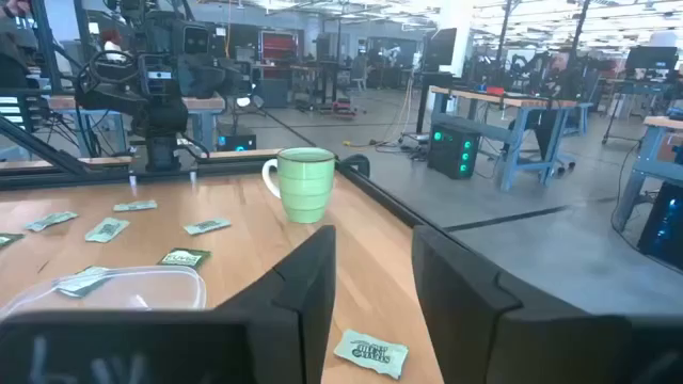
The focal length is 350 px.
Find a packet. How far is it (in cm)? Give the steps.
Location: (372, 352)
Edge pixels: (339, 342), (403, 363)
Span in pixels = sqrt((403 - 339)^2 + (363 - 342)^2) = 67 px
Actual span ≈ 5.9 cm
Depth = focal length * actual span / span in pixels = 350 * 5.9 / 67 = 30.8 cm
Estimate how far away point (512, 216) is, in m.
2.781
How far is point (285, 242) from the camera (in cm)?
48.2
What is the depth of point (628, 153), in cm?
458.5
